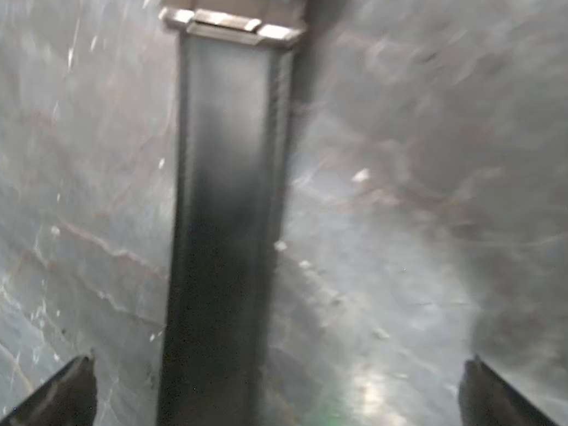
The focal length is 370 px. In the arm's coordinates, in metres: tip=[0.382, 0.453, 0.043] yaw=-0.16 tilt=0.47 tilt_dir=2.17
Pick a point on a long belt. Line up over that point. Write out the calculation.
Long belt: pixel (226, 207)
Going straight down, the gripper lands at: (317, 321)
Offset right in the picture: about -0.029 m
Offset up in the picture: about 0.035 m
Picture right, in the arm's axes = (cos(yaw), sin(yaw)) = (cos(-0.16), sin(-0.16)) = (0.987, -0.159)
Picture up, in the arm's axes = (-sin(yaw), cos(yaw)) = (0.159, 0.987)
Move = offset right * picture right + offset up * picture up = -0.029 * (0.987, -0.159) + 0.035 * (0.159, 0.987) = (-0.023, 0.039) m
Target = tip + move = (0.382, 0.453) + (-0.023, 0.039) = (0.359, 0.492) m
Length of the move = sqrt((-0.023)^2 + 0.039^2) = 0.045 m
Lined up before the move (within 0.02 m)? 0.045 >= 0.02, so no
